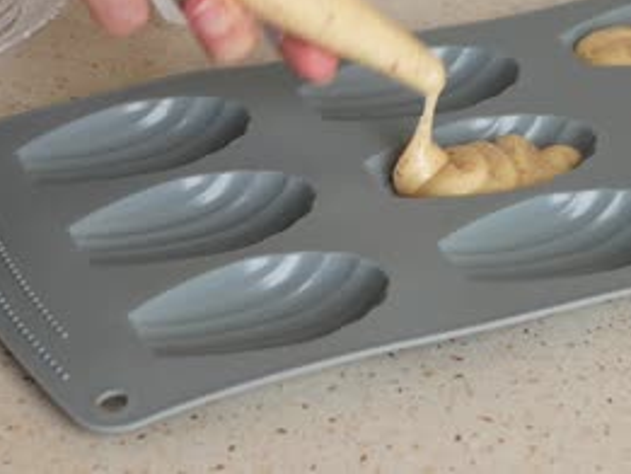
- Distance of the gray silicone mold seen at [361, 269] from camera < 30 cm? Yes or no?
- No.
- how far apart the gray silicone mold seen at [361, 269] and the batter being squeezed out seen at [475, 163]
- 6 cm.
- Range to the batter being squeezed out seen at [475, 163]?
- 75 cm.
